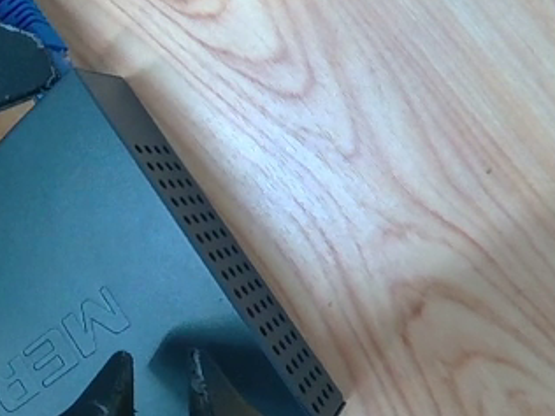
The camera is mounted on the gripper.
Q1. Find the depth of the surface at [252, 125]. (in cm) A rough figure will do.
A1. It's roughly 17 centimeters from the lens.

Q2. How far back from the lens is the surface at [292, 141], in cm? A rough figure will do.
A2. Somewhere near 16 centimeters.

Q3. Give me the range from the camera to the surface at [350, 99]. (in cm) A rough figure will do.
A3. Roughly 16 centimeters from the viewpoint.

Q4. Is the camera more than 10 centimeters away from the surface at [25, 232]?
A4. yes

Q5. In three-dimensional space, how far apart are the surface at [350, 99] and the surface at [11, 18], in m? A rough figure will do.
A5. Looks like 0.08 meters.

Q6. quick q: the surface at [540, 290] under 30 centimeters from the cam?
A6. yes

